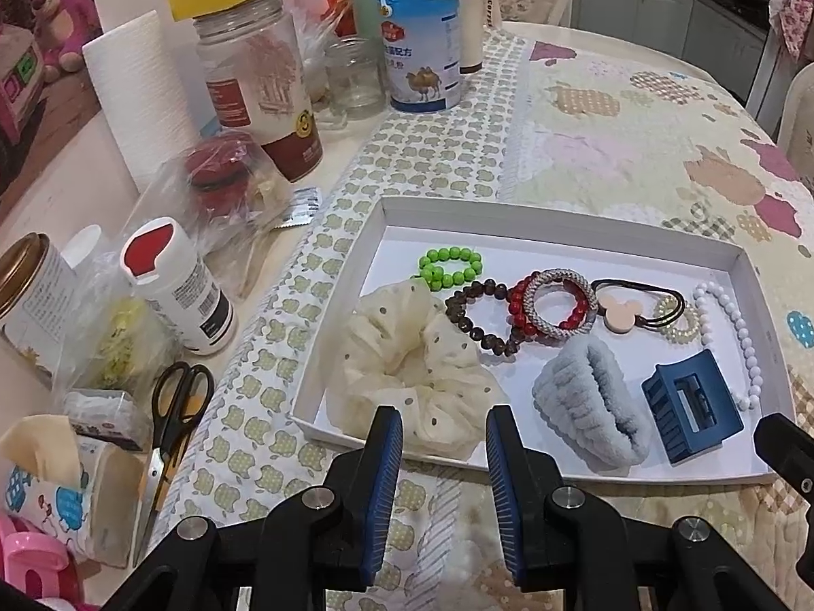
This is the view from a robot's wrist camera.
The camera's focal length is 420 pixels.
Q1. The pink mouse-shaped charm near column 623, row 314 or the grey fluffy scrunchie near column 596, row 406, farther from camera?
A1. pink mouse-shaped charm

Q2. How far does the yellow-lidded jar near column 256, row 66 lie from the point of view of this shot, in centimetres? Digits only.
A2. 31.6

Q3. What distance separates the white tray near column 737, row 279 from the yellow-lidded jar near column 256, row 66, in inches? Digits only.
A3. 19.2

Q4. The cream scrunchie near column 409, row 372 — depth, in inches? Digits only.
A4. 9.9

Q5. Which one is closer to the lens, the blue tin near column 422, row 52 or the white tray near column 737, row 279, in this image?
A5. white tray

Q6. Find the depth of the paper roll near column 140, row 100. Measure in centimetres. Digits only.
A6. 26.8

